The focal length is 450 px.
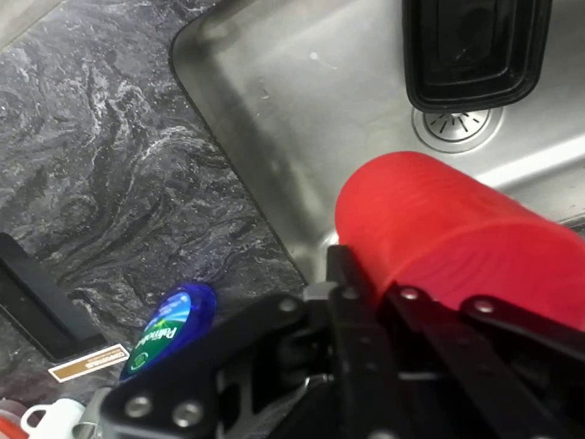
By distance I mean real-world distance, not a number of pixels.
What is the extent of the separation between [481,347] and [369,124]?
0.583m

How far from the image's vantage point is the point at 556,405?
10.4 cm

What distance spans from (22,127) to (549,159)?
0.711 metres

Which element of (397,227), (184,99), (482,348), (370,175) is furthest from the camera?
(184,99)

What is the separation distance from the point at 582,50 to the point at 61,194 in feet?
2.304

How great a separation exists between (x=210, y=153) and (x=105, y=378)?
551 millimetres

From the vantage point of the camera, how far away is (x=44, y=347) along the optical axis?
837 millimetres

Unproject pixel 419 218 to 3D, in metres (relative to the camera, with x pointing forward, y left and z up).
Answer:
(0.154, -0.043, 0.000)

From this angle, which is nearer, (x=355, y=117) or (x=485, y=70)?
(x=485, y=70)

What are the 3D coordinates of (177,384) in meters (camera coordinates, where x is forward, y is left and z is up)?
(0.089, 0.023, -0.033)

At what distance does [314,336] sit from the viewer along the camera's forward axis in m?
0.122

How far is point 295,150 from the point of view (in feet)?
2.258

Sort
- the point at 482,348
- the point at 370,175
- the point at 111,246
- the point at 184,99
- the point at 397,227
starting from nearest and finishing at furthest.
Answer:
the point at 482,348 < the point at 397,227 < the point at 370,175 < the point at 184,99 < the point at 111,246

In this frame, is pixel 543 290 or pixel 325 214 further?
pixel 325 214

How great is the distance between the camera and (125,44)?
19.22 inches

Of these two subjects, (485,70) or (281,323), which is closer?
(281,323)

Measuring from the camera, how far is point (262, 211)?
61.4 cm

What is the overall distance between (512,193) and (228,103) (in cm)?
42.4

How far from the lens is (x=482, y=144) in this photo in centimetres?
64.8

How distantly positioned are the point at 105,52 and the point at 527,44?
1.635 feet

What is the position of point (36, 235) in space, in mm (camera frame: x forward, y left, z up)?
(652, 381, -23)

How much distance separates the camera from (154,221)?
61.7 centimetres

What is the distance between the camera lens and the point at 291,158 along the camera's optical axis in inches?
27.34
